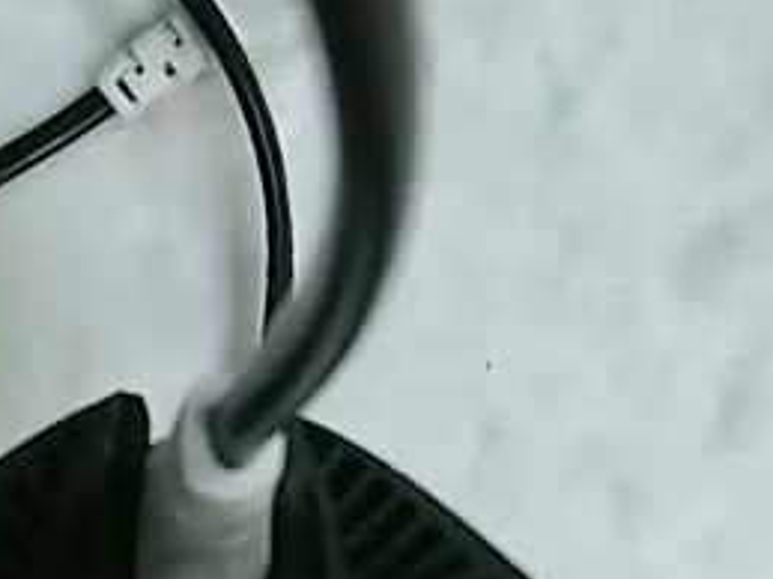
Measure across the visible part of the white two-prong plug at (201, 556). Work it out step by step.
Physical span: about 1.2 cm
Edges: (139, 548), (266, 566)
Span in pixels = sqrt((266 - 139)^2 + (566 - 548)^2) = 128 px
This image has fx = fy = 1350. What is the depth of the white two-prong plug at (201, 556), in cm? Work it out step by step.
Depth = focal length * physical span / span in pixels = 1350 * 1.2 / 128 = 12.7 cm
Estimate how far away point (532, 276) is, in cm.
21.0
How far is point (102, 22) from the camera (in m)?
0.217
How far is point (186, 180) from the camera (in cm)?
21.3
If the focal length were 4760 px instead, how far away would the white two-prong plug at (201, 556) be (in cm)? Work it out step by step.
Depth = focal length * physical span / span in pixels = 4760 * 1.2 / 128 = 44.6 cm
